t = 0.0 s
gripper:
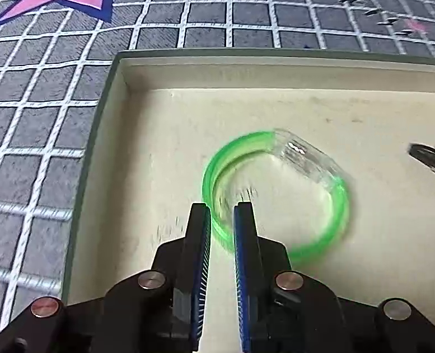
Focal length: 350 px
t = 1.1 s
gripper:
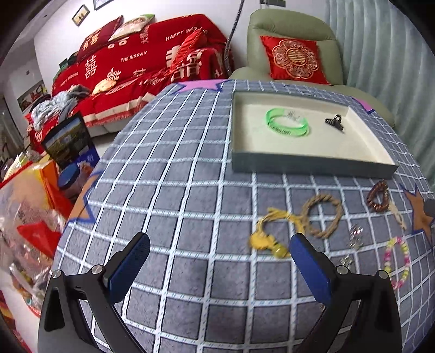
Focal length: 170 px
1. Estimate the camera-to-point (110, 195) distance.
~17.4 centimetres
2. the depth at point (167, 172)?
~19.0 centimetres
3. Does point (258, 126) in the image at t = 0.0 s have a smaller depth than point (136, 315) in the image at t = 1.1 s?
no
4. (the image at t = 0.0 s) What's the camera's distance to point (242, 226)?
~10.9 centimetres
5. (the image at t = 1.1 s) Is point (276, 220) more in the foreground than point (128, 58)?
yes
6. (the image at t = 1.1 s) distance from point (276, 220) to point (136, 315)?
~14.8 centimetres
